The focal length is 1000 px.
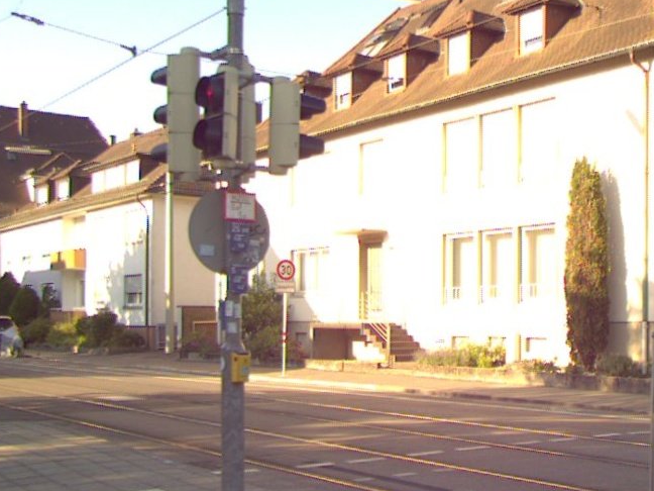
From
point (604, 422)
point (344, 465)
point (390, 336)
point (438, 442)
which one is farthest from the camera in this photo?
point (390, 336)

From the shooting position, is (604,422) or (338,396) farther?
(338,396)

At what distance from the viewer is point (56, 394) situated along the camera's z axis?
20.1 metres

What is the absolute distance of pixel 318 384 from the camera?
2351cm

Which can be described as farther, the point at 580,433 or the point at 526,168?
the point at 526,168

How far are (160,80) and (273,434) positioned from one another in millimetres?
6399

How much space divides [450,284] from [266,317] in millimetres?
9503

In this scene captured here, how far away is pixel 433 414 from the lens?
1514 centimetres

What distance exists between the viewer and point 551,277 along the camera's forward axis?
25.2 m

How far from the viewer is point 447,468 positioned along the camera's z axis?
964 centimetres

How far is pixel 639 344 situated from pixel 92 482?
54.9 ft

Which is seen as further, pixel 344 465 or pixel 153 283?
pixel 153 283

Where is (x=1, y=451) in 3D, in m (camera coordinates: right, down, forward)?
(-3.33, 2.04, 10.50)

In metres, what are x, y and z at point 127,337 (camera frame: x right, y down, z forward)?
(-8.85, 4.03, 45.61)

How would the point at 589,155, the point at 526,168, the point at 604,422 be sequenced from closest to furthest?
the point at 604,422
the point at 589,155
the point at 526,168

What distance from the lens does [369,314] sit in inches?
1243

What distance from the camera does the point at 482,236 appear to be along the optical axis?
1080 inches

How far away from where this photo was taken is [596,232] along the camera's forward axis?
23.0 m

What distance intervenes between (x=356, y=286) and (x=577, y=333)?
34.7 ft

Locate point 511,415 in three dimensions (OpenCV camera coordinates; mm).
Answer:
(2807, 2487, 14941)

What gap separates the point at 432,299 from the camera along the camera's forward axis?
95.4 feet

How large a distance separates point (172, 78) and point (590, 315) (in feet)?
56.8

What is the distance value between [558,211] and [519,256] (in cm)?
175
